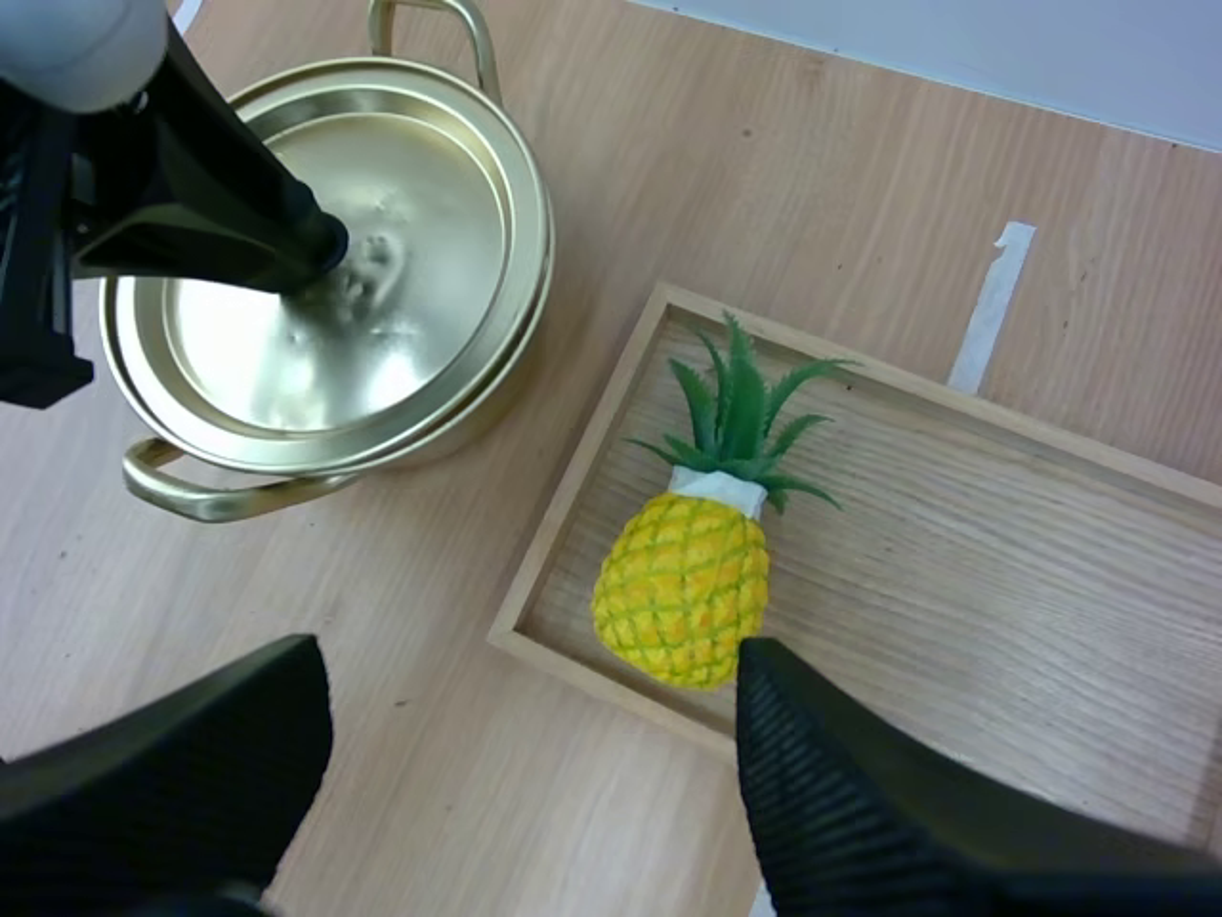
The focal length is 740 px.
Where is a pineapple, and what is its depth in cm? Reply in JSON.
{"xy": [680, 593], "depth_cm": 23.1}
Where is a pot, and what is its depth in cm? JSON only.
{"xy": [333, 383], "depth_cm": 26.0}
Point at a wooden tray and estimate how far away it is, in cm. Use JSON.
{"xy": [1012, 587], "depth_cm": 27.3}
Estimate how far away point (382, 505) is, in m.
0.324
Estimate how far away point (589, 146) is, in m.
0.353
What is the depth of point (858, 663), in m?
0.274
